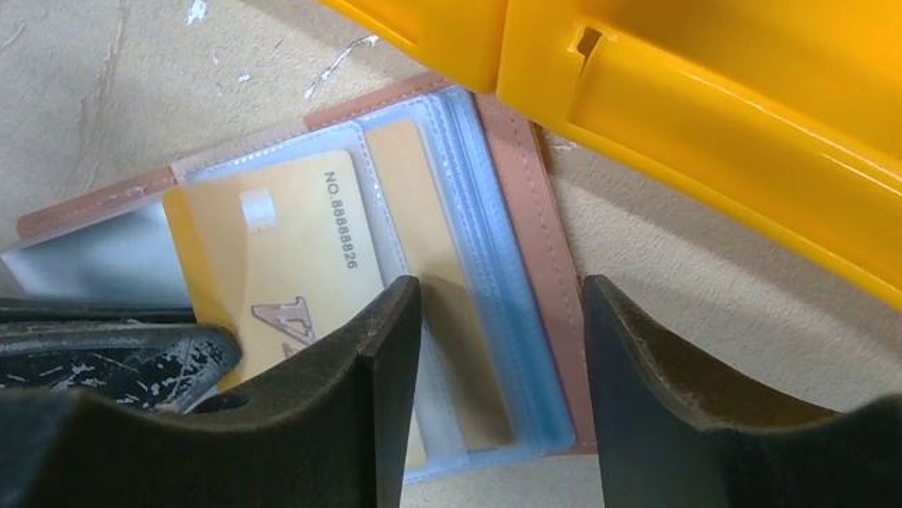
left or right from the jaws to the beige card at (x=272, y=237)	left
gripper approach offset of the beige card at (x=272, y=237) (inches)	0.6
